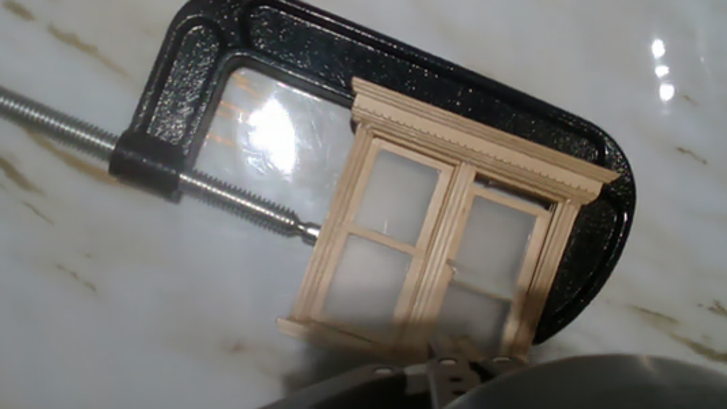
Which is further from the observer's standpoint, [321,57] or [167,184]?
[321,57]

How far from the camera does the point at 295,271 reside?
1.215ft

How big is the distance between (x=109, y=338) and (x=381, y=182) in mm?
184

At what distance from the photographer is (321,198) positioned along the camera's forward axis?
373 millimetres

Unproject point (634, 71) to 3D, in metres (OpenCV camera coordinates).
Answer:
(0.171, -0.084, 0.396)

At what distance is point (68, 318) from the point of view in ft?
1.169

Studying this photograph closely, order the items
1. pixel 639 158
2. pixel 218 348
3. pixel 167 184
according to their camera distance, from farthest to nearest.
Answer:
pixel 639 158 → pixel 218 348 → pixel 167 184

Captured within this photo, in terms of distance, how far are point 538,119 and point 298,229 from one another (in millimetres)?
159

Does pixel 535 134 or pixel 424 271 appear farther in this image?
pixel 535 134

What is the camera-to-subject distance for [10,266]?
354 millimetres

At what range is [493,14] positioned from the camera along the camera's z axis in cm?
38.8

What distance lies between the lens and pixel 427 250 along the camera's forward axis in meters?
0.357

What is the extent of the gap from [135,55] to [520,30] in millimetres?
235

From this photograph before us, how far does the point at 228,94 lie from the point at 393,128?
10.3 cm

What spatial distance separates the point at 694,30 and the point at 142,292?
380 millimetres

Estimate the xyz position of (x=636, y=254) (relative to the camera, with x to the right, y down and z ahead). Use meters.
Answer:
(0.171, 0.031, 0.393)

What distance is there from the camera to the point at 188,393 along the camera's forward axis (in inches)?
14.24

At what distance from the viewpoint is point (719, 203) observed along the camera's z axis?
1.310ft

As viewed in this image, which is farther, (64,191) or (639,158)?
(639,158)

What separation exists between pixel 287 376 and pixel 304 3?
0.731 feet

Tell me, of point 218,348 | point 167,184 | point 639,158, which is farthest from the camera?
point 639,158

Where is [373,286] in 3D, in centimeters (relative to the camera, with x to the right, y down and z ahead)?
(0.5, 4.8, 35.5)

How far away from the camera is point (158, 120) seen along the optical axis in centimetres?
35.2
